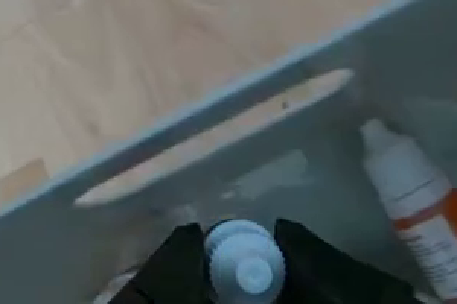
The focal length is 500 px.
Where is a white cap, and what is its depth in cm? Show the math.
Location: (409, 181)
Edge pixels: (377, 119), (423, 207)
Span in pixels = sqrt((423 - 377)^2 + (207 - 119)^2) = 99 px
Real span: about 2.5 cm
Distance from the camera = focal length * real span / span in pixels = 500 * 2.5 / 99 = 12.6 cm
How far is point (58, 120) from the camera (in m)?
0.176
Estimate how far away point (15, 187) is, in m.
0.180
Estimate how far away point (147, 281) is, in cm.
7.6
